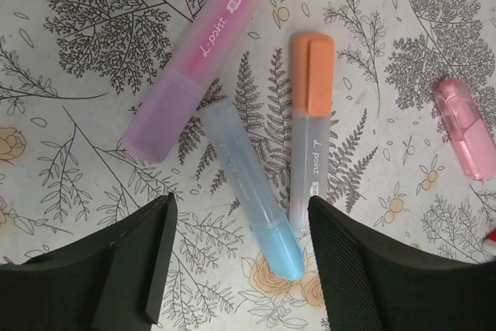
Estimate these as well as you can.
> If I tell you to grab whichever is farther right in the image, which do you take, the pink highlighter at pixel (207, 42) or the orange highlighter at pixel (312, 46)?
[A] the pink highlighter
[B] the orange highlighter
[B]
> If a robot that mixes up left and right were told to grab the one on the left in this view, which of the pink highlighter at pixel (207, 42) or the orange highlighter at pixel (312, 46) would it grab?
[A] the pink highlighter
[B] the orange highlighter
[B]
